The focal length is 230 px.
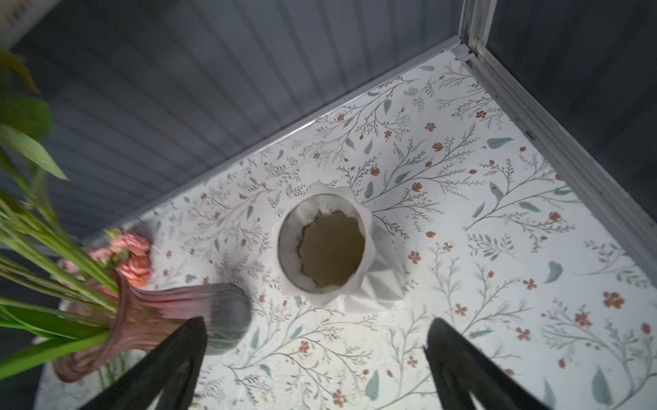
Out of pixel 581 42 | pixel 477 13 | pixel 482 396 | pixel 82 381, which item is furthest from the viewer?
pixel 82 381

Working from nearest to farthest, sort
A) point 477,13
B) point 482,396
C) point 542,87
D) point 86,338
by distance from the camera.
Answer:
point 482,396
point 86,338
point 542,87
point 477,13

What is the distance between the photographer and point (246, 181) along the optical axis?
524 mm

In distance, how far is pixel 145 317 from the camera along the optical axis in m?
0.26

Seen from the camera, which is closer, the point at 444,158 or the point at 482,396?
the point at 482,396

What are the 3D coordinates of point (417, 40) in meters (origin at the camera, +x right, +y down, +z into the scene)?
(0.203, -0.298, 0.459)

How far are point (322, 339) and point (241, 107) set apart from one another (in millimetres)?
442

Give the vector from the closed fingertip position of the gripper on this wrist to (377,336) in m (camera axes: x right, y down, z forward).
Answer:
(0.086, 0.127, 0.224)

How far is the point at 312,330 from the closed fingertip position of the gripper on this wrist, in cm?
29.5

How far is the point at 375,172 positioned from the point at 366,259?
0.989ft

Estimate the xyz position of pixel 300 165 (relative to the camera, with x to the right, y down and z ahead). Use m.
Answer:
(-0.034, -0.066, 0.481)

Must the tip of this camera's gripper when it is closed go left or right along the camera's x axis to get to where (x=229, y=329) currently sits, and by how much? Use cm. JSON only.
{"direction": "left", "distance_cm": 13.2}

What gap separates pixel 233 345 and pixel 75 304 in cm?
21.6

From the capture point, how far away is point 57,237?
0.636 ft

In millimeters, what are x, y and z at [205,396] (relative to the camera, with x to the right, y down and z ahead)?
(-183, 307, 381)

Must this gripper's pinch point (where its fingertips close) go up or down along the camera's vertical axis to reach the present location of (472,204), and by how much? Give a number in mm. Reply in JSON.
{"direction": "up", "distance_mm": 44}

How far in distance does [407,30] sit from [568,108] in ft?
0.93

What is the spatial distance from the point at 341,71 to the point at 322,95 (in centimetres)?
6.1

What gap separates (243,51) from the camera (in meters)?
0.40

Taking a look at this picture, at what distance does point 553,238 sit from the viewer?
0.28 metres

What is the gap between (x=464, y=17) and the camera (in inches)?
17.19

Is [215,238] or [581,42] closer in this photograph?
[581,42]

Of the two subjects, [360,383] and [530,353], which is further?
[360,383]

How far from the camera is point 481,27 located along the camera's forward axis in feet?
1.41

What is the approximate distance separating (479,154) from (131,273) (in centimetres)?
70.1

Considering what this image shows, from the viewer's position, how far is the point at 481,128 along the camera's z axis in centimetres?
36.5

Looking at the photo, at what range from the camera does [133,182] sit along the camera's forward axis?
595mm
